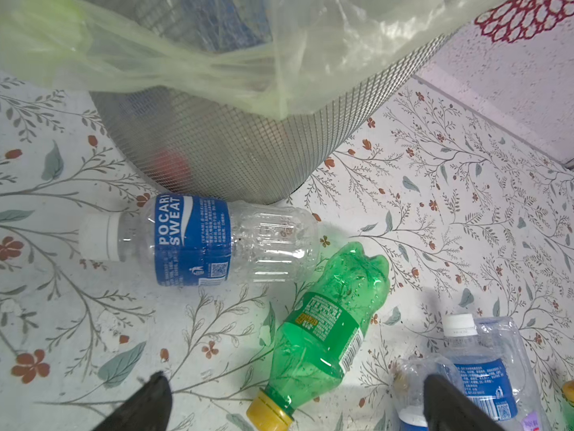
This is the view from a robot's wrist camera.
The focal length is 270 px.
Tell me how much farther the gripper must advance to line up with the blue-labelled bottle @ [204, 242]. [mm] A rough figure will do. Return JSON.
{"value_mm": 92}
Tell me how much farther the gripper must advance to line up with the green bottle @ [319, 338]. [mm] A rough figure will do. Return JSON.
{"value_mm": 78}
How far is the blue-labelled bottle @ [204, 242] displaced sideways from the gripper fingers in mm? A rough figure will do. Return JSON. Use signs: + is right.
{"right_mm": -65}
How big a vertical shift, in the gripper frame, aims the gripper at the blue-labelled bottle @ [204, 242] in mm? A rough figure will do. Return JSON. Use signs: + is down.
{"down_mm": -7}
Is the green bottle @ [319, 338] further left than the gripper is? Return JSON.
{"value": false}
